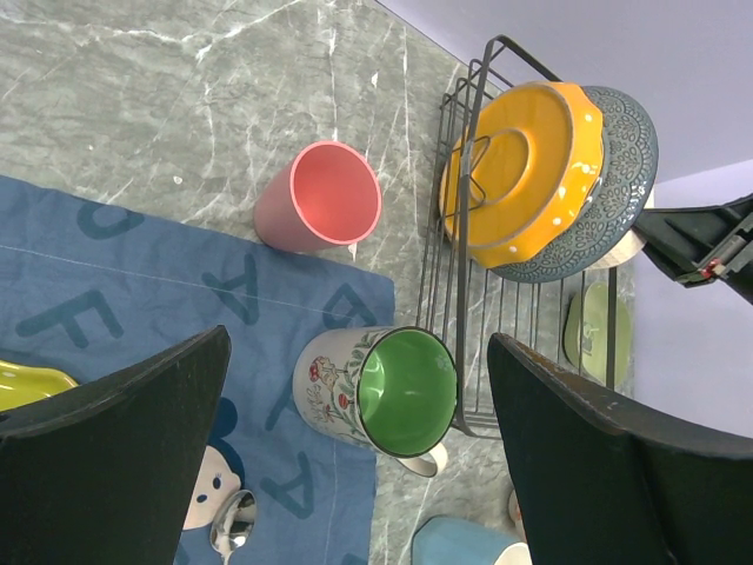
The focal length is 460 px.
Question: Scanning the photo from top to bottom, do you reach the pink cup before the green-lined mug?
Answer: Yes

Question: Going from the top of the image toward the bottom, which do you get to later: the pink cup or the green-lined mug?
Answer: The green-lined mug

